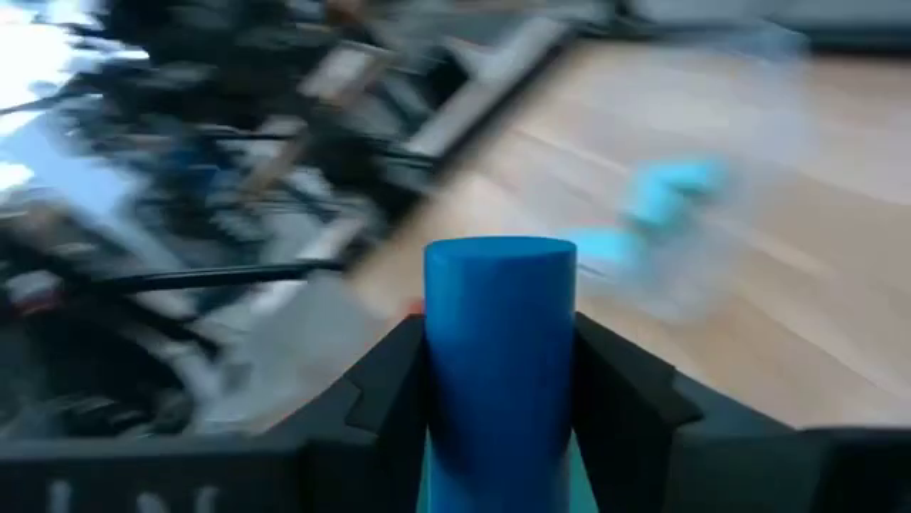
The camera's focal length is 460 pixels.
The blue block near (498, 278) sits 0.078 meters from the camera.
In the gripper's frame, the blue block near (498, 278)'s up/down displacement from the approach line is 0.024 meters up.
